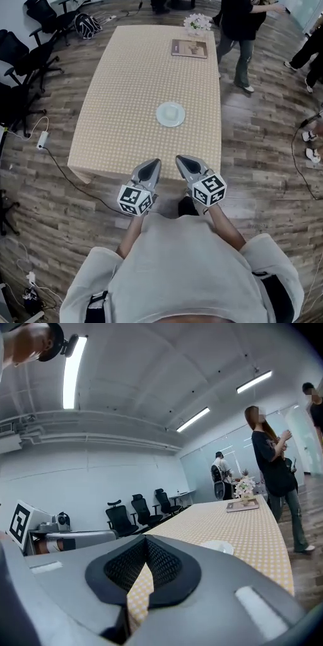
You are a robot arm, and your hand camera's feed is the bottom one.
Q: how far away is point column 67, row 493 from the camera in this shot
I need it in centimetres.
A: 154 centimetres
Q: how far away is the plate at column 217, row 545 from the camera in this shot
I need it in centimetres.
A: 34 centimetres
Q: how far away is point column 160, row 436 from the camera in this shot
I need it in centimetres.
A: 392 centimetres
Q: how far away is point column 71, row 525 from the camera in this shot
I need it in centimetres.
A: 141 centimetres
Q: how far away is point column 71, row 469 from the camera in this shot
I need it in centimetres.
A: 169 centimetres
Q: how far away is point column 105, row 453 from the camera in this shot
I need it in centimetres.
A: 241 centimetres
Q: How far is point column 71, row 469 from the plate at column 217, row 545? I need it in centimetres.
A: 286 centimetres
